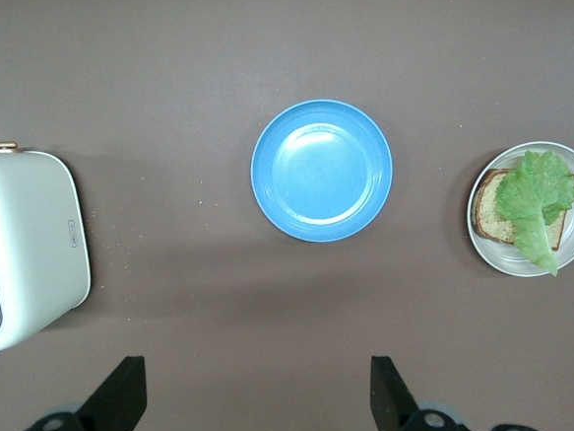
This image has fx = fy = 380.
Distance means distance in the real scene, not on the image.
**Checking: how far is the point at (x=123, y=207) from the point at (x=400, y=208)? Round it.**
41 centimetres

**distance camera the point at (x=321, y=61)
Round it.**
54 centimetres

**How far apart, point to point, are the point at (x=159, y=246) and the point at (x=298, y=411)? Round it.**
35 centimetres

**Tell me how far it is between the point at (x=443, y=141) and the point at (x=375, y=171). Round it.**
11 centimetres

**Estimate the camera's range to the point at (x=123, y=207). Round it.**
56 centimetres

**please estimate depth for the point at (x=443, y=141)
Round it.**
56 centimetres

